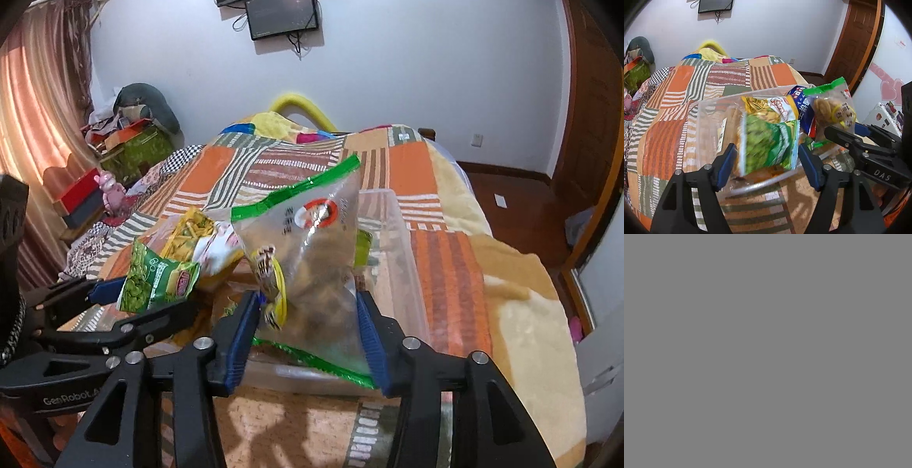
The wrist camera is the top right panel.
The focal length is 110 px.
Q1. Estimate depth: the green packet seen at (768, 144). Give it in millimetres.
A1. I'd say 118 mm.

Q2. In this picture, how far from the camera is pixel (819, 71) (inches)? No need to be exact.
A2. Depth: 79 in.

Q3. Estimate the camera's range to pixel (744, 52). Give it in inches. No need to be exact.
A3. Estimated at 51 in.

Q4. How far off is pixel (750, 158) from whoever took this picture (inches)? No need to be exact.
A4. I'd say 4 in.

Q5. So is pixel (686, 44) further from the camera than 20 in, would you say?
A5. yes

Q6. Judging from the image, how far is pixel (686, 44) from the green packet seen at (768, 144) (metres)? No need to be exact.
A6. Roughly 1.55 m in a straight line.

